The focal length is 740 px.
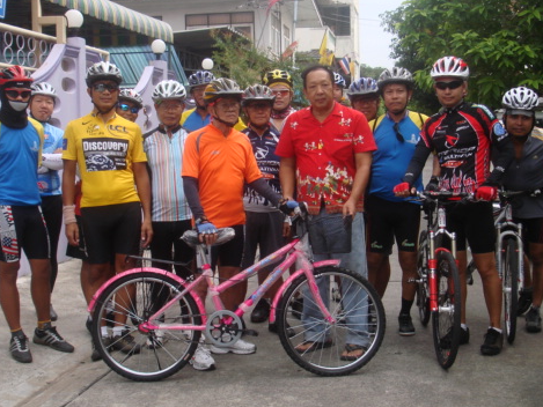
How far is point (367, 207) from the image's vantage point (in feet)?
19.3

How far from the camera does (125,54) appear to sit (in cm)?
1521

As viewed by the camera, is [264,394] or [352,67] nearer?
[264,394]

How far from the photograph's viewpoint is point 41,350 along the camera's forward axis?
560cm

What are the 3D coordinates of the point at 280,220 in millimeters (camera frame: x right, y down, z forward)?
(79, 143, 6261)

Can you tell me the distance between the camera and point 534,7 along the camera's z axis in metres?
11.5

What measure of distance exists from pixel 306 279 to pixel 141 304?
1136 mm

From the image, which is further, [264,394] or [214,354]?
[214,354]

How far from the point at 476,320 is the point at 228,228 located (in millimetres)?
2647

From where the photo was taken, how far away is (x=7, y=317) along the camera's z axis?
5.34 m

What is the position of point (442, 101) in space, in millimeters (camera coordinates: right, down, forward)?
(1265, -756, 5437)

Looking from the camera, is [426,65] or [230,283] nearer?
[230,283]

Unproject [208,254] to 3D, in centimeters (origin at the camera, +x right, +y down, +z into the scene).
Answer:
(-45, 37, 527)

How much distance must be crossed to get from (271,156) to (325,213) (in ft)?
3.86

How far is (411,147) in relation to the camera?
19.1 feet

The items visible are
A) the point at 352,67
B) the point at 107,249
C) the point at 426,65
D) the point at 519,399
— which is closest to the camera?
the point at 519,399

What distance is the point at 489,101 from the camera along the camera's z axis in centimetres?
1212

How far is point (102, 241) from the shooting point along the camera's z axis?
5.40 metres

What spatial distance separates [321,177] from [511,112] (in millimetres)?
1821

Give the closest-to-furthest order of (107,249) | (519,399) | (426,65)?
(519,399)
(107,249)
(426,65)

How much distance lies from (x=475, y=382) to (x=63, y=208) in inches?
133

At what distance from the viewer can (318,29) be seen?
40.2 metres

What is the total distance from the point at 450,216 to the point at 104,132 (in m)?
2.65
